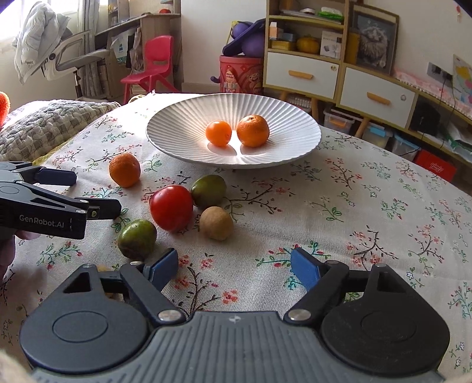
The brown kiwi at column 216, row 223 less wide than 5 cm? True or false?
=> true
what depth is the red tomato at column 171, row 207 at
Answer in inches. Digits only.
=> 6.5
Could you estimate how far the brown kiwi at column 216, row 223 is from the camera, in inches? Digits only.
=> 6.2
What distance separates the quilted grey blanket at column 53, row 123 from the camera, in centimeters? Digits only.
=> 29.4
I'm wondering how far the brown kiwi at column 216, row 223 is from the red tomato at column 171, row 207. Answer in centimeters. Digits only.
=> 3.8
